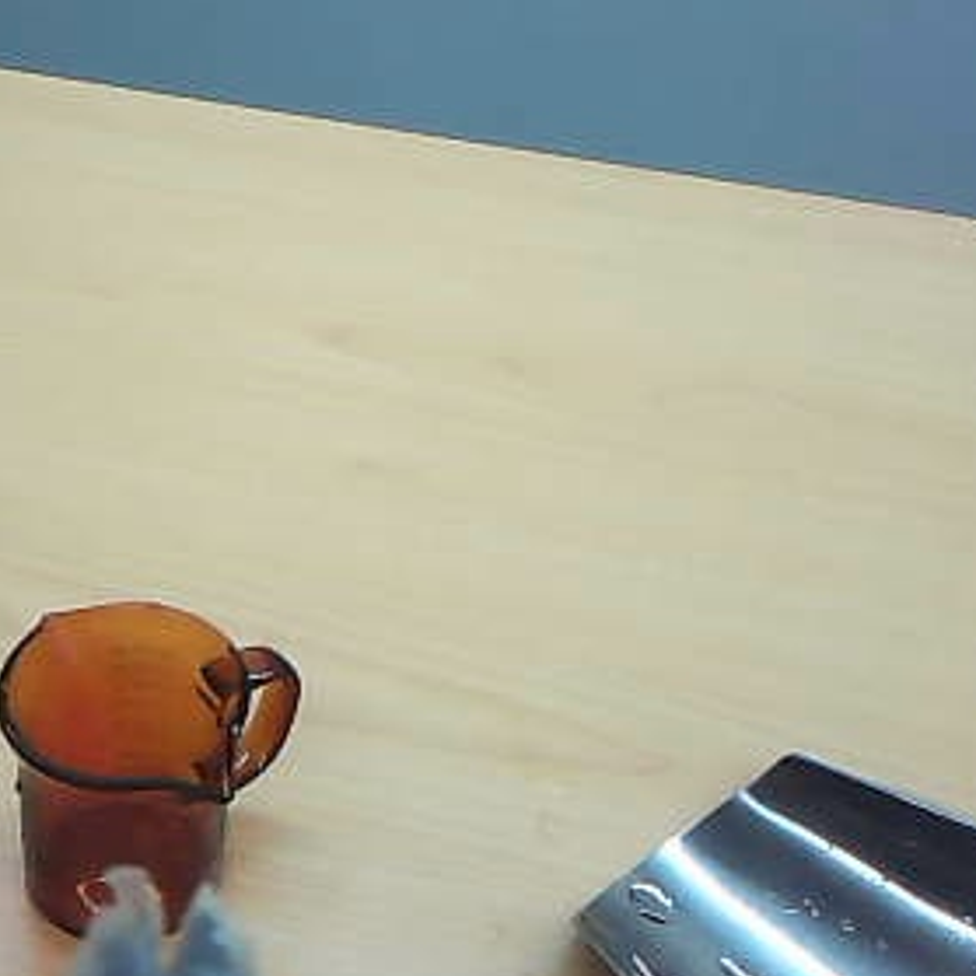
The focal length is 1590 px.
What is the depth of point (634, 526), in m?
0.529
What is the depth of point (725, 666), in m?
0.476
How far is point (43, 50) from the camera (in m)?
2.041
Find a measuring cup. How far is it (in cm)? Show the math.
Pixel: (141, 715)
Endpoints: (39, 912), (188, 615)
Size in the image = sqrt((188 - 39)**2 + (912 - 615)**2) = 332 px
Real size ~ 7.8 cm
Distance from the camera = focal length * real size / size in the image = 1590 * 7.8 / 332 = 37.4 cm
